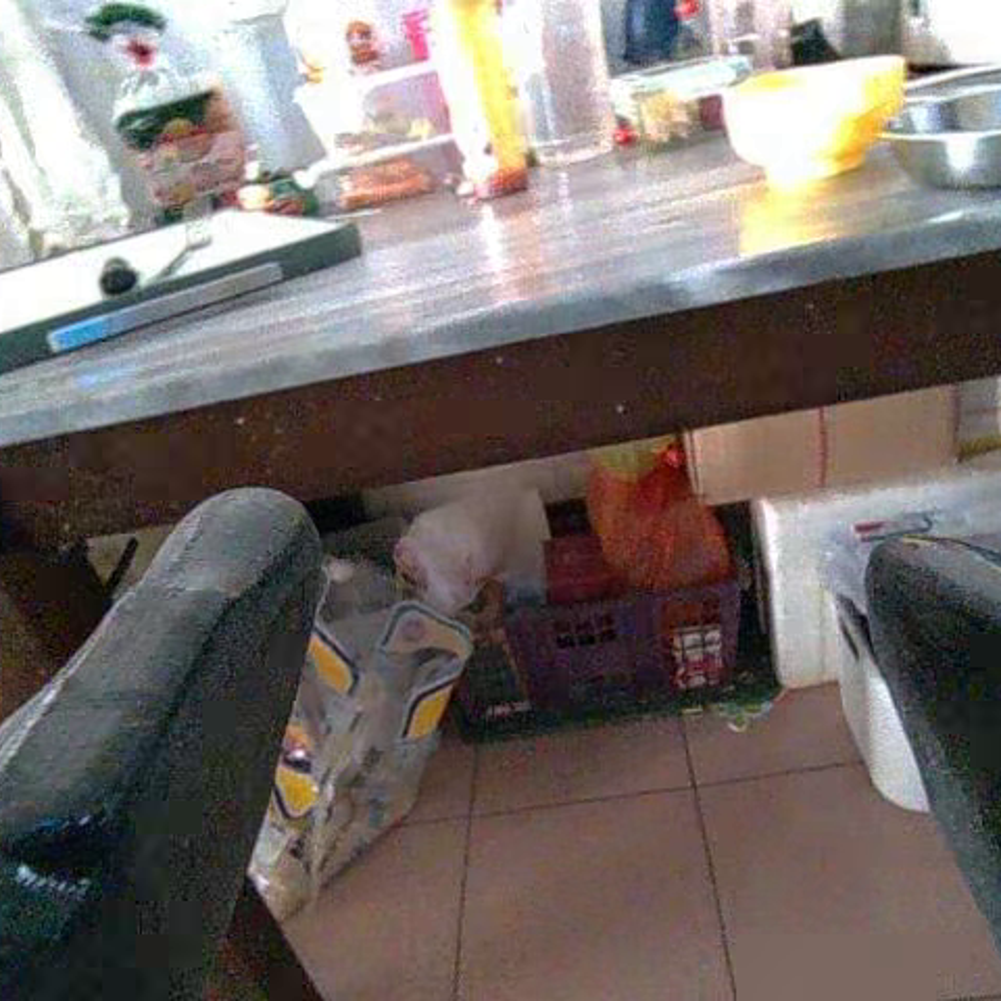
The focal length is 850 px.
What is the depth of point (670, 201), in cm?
54.4
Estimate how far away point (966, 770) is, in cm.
8.2
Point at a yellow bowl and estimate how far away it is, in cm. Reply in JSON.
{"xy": [808, 124], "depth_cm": 48.7}
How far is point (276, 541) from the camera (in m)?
0.087
